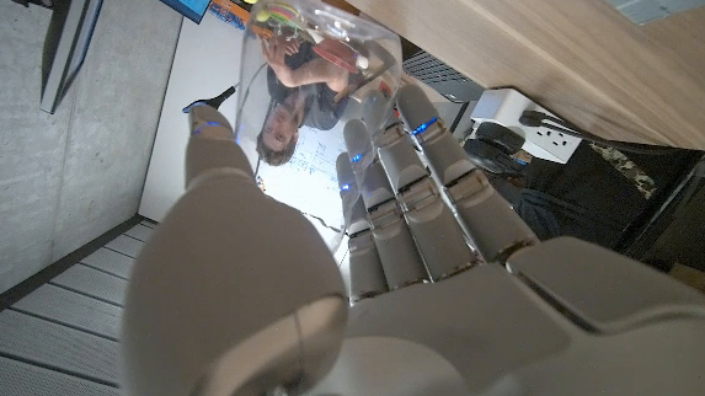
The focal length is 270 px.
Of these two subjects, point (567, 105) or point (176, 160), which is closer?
point (567, 105)

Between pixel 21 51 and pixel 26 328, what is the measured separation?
3.636 ft

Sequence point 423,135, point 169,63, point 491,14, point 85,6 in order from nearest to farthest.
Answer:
point 423,135
point 491,14
point 85,6
point 169,63

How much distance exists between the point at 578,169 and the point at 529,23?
111.8 centimetres

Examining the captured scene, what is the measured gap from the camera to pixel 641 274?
0.183 feet

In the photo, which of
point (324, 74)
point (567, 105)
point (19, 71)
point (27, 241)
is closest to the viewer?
point (324, 74)

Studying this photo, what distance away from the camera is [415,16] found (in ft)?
1.14

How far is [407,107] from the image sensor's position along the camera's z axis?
5.00 inches

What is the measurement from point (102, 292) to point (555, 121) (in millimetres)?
2131

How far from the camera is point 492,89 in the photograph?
0.45m

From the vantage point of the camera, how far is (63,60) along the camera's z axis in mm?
607

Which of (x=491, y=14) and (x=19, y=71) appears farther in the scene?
(x=19, y=71)

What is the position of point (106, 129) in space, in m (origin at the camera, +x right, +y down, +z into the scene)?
(-1.435, -0.363, 1.540)

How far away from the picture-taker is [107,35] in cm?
134.8

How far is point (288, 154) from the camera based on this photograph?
0.10m

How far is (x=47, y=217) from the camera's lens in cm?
134.3

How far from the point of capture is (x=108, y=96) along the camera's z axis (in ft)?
4.84

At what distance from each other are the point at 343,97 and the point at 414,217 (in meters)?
0.05

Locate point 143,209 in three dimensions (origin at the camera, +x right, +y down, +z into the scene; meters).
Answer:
(-1.727, 0.091, 2.163)

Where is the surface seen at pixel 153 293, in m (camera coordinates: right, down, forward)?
(-0.036, 0.016, 0.046)

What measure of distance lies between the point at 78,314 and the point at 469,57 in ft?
6.50

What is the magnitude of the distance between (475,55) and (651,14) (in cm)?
19.1

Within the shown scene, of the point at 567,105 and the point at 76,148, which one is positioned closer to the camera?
the point at 567,105
